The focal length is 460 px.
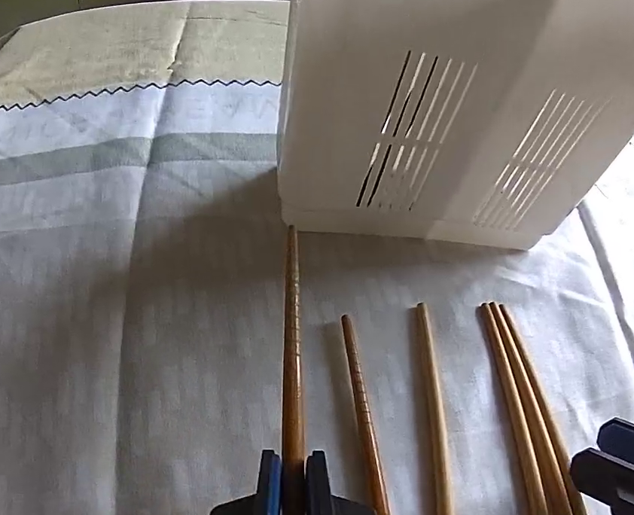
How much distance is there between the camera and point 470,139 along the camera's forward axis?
0.525 ft

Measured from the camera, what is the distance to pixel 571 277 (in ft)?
0.726

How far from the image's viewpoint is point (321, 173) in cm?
17.6

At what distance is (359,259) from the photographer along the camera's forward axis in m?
0.202

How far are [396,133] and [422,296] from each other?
0.073 m

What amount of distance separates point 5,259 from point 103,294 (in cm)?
5.6

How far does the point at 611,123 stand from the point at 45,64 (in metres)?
0.335

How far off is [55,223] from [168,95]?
10.7 cm

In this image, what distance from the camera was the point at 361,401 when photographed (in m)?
0.161

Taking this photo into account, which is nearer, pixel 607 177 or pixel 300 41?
pixel 300 41

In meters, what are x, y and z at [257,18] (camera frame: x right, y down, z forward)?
(-0.043, -0.193, 0.334)

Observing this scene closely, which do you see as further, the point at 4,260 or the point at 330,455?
the point at 4,260

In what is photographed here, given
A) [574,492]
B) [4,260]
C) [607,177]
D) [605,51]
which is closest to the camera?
[605,51]

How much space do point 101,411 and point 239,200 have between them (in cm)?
11.1

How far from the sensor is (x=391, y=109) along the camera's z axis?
0.150m

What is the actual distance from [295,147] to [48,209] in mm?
122

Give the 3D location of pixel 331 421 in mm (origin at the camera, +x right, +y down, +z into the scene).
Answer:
(6, 58, 158)

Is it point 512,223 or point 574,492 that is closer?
point 574,492

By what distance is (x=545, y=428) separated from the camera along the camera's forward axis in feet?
0.549

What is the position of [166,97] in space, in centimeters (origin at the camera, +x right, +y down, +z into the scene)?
(-8.6, -9.8, 25.4)

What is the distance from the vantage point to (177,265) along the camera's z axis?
186 millimetres

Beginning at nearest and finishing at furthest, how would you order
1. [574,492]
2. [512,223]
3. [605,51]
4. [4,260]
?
[605,51] → [574,492] → [4,260] → [512,223]

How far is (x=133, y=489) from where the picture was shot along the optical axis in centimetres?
13.1
